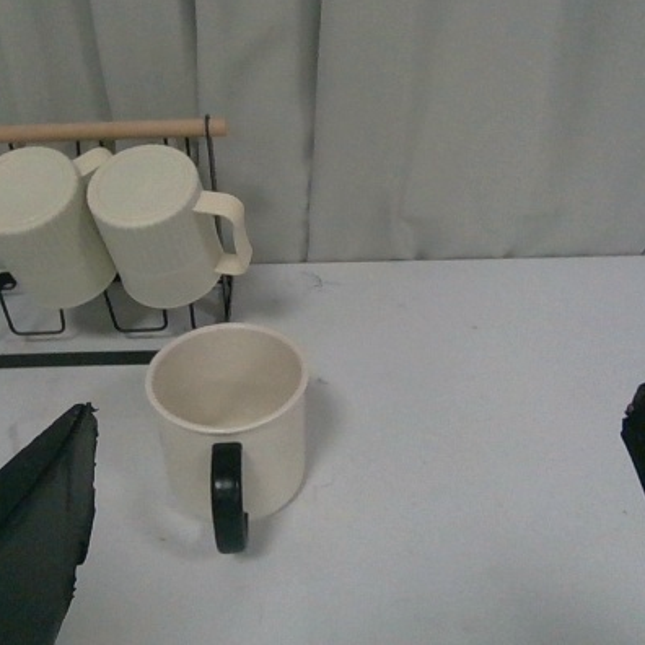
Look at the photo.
With the gripper as reference, the cup @ column 153, row 212 sits to the left.
To be level with the cup @ column 153, row 212, the gripper must still advance 11.6 in.
